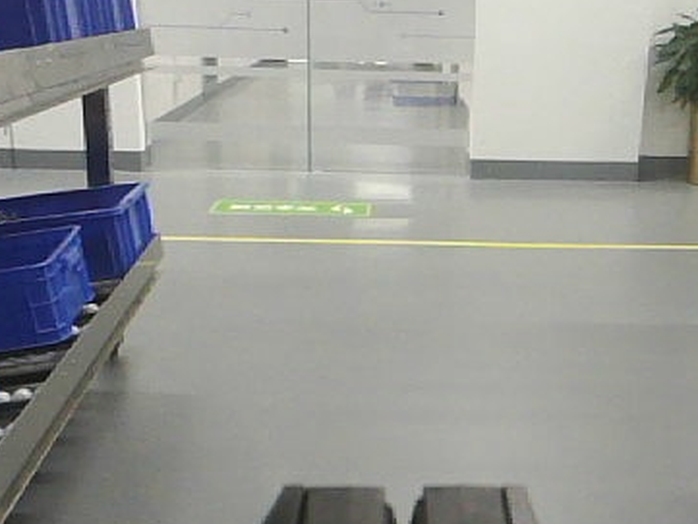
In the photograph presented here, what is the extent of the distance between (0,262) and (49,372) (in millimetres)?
432

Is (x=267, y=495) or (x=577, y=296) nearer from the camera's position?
(x=267, y=495)

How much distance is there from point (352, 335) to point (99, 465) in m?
0.98

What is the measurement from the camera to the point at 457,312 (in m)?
3.09

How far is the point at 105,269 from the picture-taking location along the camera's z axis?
2.21 metres

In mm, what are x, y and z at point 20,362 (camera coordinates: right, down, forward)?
(-584, 180, 1714)

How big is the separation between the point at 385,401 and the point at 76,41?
1.15 meters

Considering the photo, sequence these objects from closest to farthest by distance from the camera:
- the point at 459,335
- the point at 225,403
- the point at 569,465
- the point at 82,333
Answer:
the point at 82,333, the point at 569,465, the point at 225,403, the point at 459,335

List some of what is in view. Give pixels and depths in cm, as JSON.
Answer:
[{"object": "metal rack", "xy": [2, 494], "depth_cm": 135.1}]

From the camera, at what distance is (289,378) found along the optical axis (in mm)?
2550

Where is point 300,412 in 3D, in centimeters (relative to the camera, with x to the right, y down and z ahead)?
(-11.8, 37.5, 234.8)

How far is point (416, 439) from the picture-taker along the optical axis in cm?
221.1

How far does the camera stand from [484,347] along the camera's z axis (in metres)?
2.78

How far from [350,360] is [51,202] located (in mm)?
907

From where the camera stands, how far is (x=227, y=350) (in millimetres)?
2738

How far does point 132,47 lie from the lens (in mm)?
2249

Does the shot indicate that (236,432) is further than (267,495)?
Yes

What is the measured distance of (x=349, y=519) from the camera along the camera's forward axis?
0.10 meters
